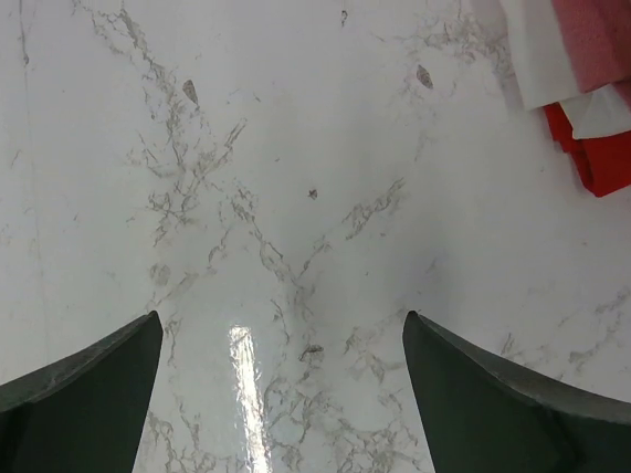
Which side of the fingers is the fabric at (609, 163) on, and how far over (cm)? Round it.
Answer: right by 14
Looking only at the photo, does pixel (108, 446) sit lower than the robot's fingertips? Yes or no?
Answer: Yes.
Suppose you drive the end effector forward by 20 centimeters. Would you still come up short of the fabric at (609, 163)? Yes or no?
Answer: No.
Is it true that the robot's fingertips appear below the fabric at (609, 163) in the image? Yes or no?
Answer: Yes.
